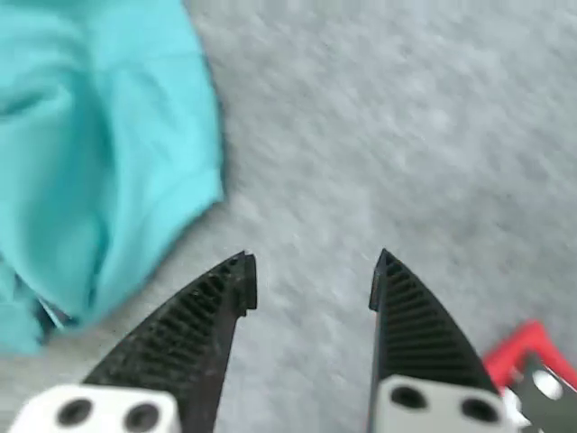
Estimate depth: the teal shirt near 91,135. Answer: 21.4 centimetres
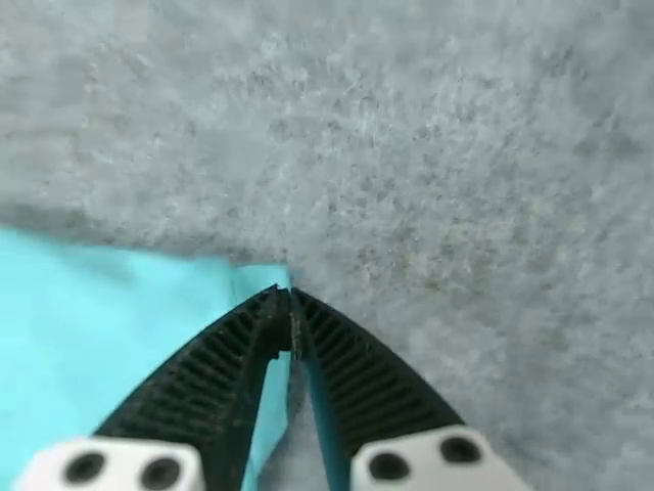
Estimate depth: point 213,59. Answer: 13.0 centimetres
